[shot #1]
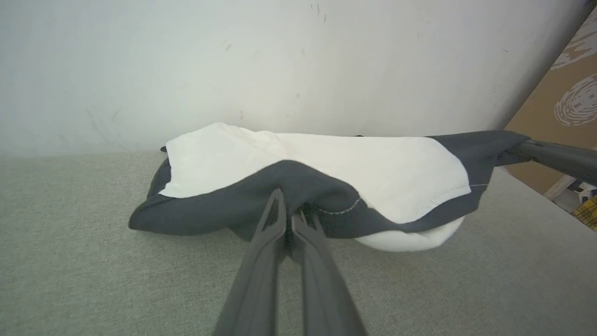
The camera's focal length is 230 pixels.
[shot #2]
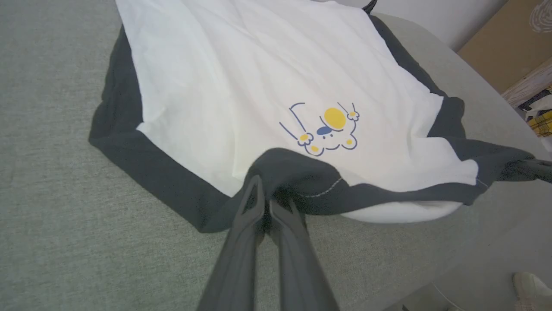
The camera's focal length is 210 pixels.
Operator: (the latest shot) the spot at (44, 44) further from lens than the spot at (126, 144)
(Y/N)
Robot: Y
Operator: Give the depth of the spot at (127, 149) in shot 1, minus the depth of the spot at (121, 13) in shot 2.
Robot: 24 cm
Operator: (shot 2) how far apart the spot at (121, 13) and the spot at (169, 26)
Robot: Approximately 6 cm
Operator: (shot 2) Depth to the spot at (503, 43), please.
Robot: Approximately 67 cm
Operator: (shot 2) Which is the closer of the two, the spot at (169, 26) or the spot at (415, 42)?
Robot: The spot at (169, 26)
